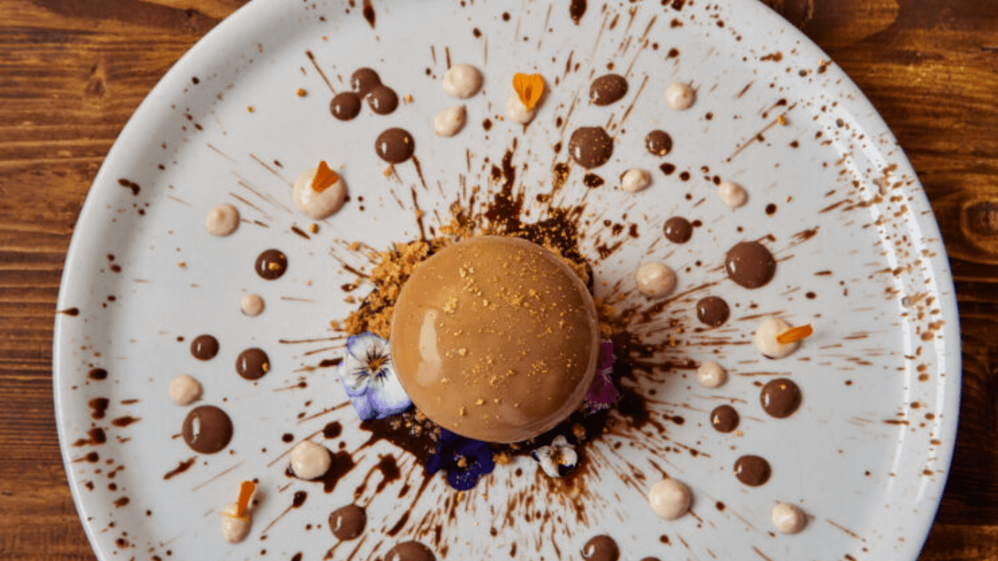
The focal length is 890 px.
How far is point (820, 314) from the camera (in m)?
0.319
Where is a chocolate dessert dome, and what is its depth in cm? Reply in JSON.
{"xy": [495, 340], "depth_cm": 28.7}
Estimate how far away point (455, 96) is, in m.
0.331
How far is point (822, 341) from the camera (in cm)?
31.8
